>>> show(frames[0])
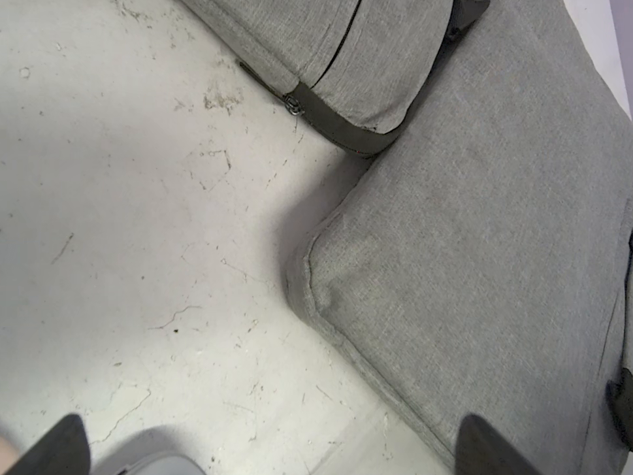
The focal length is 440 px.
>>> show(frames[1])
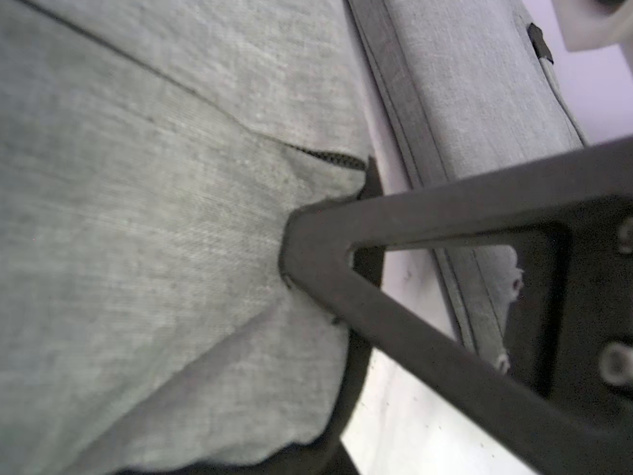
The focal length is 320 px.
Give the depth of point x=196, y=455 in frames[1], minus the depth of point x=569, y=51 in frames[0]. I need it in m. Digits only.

-0.329

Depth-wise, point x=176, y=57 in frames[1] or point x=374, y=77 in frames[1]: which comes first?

point x=176, y=57 in frames[1]

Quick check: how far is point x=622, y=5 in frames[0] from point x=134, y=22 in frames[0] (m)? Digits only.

0.667

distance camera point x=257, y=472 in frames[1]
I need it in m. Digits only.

0.073

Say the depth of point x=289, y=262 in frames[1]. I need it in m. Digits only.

0.092

